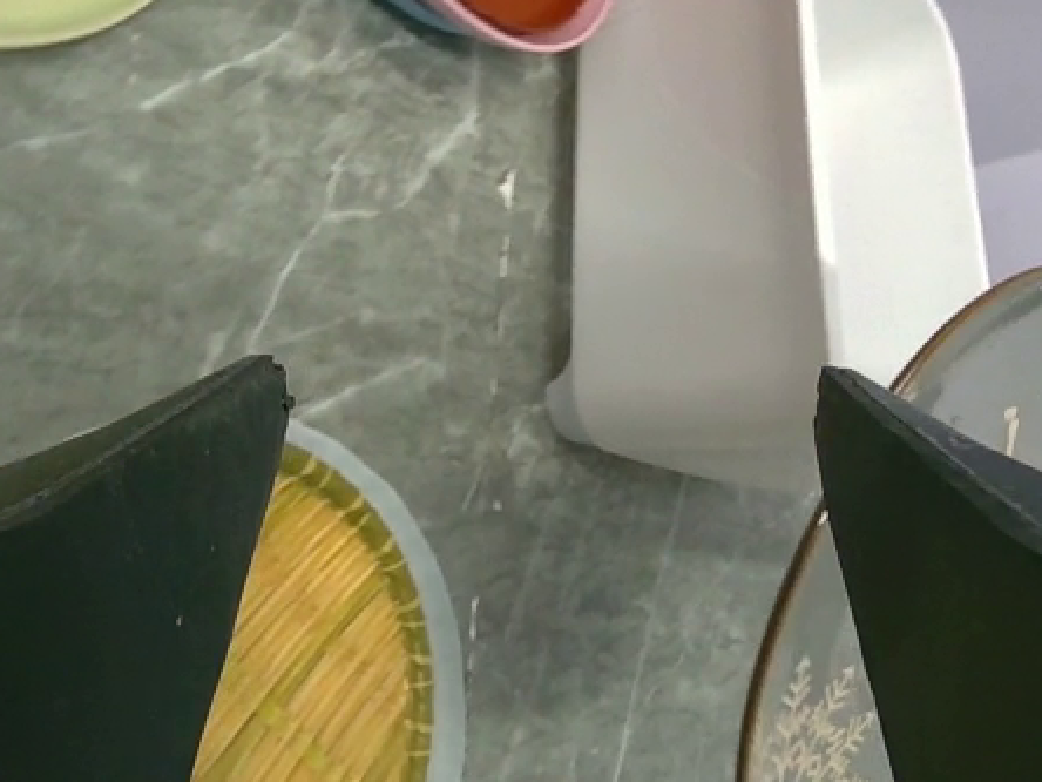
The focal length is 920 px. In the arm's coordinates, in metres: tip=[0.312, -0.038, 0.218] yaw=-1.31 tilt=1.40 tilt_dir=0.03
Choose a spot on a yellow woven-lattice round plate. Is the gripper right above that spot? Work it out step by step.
Yellow woven-lattice round plate: pixel (336, 719)
Where the gripper would land: (1, 499)
Offset right in the picture ≈ 0.099 m
Offset up in the picture ≈ -0.060 m
Picture right, in the arm's axes = (cos(yaw), sin(yaw)) = (cos(-1.31), sin(-1.31)) = (0.258, -0.966)
Picture up, in the arm's axes = (-sin(yaw), cos(yaw)) = (0.966, 0.258)
Move = offset right × picture right + offset up × picture up = 0.099 × (0.258, -0.966) + (-0.060) × (0.966, 0.258) = (-0.032, -0.111) m
Target = tip + move = (0.312, -0.038) + (-0.032, -0.111) = (0.280, -0.149) m
Distance to move = √((-0.032)² + (-0.111)²) = 0.116 m
Lined up (within 0.02 m)? 0.116 ≥ 0.02, so no
